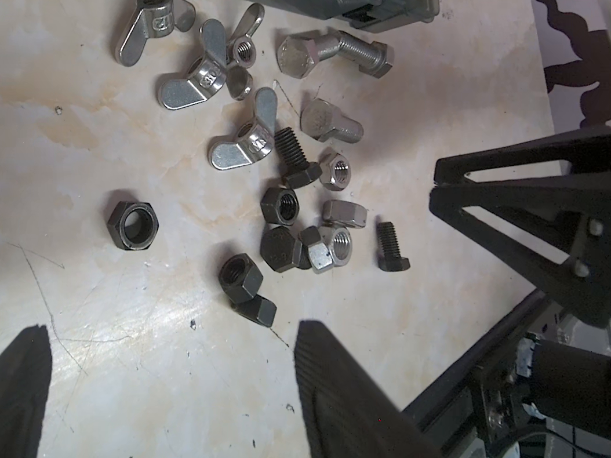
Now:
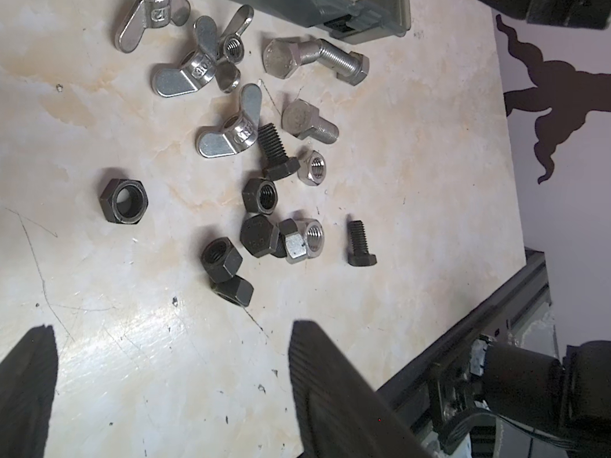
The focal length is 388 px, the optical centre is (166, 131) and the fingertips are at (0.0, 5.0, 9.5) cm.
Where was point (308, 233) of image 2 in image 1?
[334, 240]
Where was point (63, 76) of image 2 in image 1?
[61, 97]
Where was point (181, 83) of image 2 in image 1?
[188, 94]
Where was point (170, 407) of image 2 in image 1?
[193, 435]
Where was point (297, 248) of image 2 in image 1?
[322, 258]
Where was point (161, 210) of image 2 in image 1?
[174, 229]
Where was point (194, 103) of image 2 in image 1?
[204, 112]
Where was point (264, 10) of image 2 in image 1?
[277, 5]
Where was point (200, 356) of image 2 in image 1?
[223, 379]
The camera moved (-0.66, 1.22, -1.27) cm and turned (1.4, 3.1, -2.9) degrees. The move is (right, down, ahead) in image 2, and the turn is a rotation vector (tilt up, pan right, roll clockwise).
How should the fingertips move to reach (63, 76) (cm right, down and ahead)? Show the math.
In image 1: (61, 97)
Lens distortion: small
With the camera's turn undone = (61, 97) rotated by (-1.4, -3.1, 2.9) degrees = (40, 100)
Shift in y = 100 - 76 = 24 px
Pixels from centre = 100 - 131 = -31 px
Depth = (focal length * move down - pixels from centre * move ahead) / shift = (388 * 1.22 - (-31) * (-1.27)) / 24 = (473.36 - 39.37) / 24 = 433.99 / 24 = 18.1 cm
Right of the camera ~ -4.8 cm
Down from the camera ~ -2.4 cm
Offset = (right, down, depth) - fingertips = (-4.8, -2.4, 18.1) - (0.0, 5.0, 9.5) = (-4.8, -7.4, 8.6) cm
Would the fingertips close on that exact spot? no
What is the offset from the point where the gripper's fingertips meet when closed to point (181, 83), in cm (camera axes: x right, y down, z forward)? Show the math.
In image 1: (188, 94)
Lens distortion: small
With the camera's turn undone = (188, 94) rotated by (-1.4, -3.1, 2.9) degrees = (169, 104)
Shift in y = 104 - 83 = 21 px
Pixels from centre = 104 - 131 = -27 px
Depth = (focal length * move down - pixels from centre * move ahead) / shift = (388 * 1.22 - (-27) * (-1.27)) / 21 = (473.36 - 34.29) / 21 = 439.07 / 21 = 20.9 cm
Right of the camera ~ 0.8 cm
Down from the camera ~ -2.4 cm
Offset = (right, down, depth) - fingertips = (0.8, -2.4, 20.9) - (0.0, 5.0, 9.5) = (0.8, -7.4, 11.4) cm
Would the fingertips close on that exact spot? no
